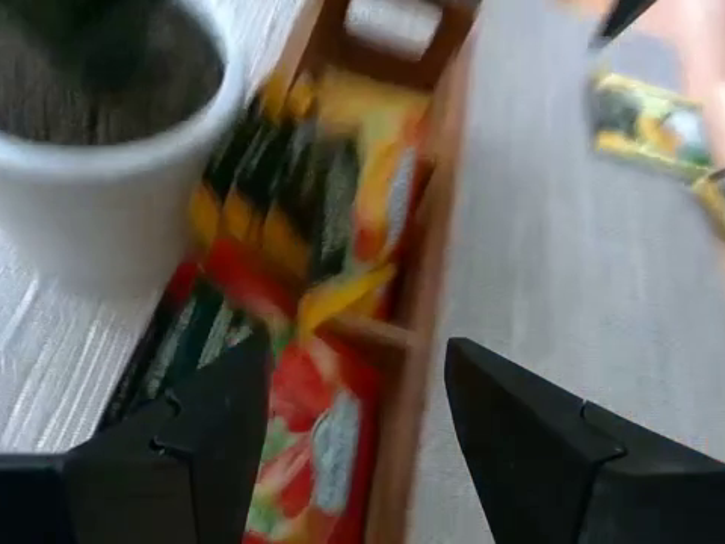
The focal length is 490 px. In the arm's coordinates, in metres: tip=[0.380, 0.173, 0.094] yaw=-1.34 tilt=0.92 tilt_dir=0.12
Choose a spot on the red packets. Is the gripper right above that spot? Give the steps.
Red packets: at (298, 408)
Where the gripper would land: (343, 408)
Offset right in the image ≈ -0.014 m
Offset up in the image ≈ -0.003 m
Image right, in the arm's axes = (cos(yaw), sin(yaw)) = (cos(-1.34), sin(-1.34)) = (0.229, -0.973)
Image up, in the arm's axes = (-sin(yaw), cos(yaw)) = (0.973, 0.229)
Move = offset right × image right + offset up × image up = -0.014 × (0.229, -0.973) + (-0.003) × (0.973, 0.229) = (-0.006, 0.013) m
Target = tip + move = (0.380, 0.173) + (-0.006, 0.013) = (0.374, 0.186) m
Length of the move = √((-0.006)² + 0.013²) = 0.014 m
Lined up (within 0.02 m)? 0.014 < 0.02, so yes
